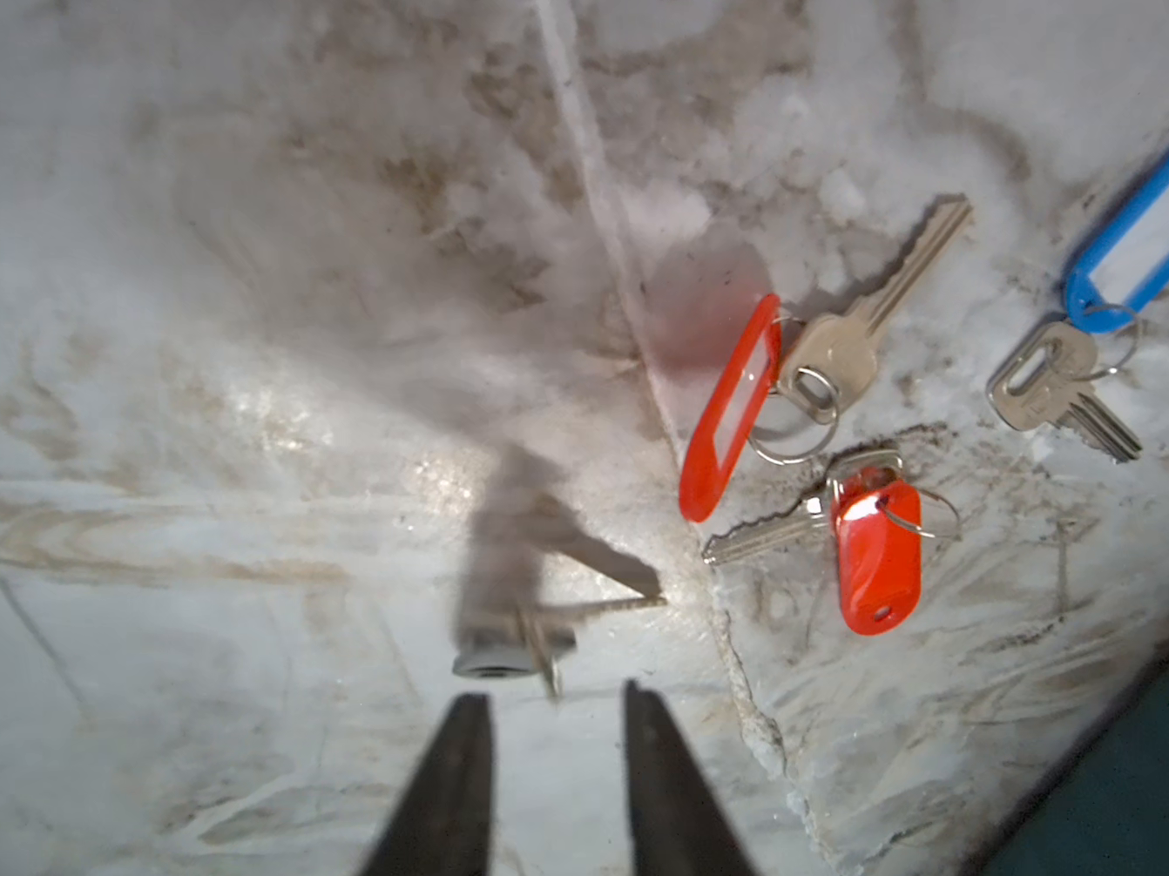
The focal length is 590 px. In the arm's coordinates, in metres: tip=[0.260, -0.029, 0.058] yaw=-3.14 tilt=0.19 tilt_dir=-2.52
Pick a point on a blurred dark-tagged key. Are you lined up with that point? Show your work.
Blurred dark-tagged key: at (514, 633)
Going straight down, the gripper lands at: (533, 541)
Error right in the image ≈ -0.005 m
Error up in the image ≈ -0.025 m
Image right, in the arm's axes = (cos(yaw), sin(yaw)) = (cos(-3.14), sin(-3.14)) = (-1.000, -0.002)
Image up, in the arm's axes = (-sin(yaw), cos(yaw)) = (0.002, -1.000)
Move = error right * image right + error up * image up = -0.005 * (-1.000, -0.002) + (-0.025) * (0.002, -1.000) = (0.005, 0.025) m
Target = tip + move = (0.260, -0.029) + (0.005, 0.025) = (0.265, -0.004) m
Length of the move = sqrt(0.005^2 + 0.025^2) = 0.025 m
Lined up (within 0.02 m)? 0.025 >= 0.02, so no
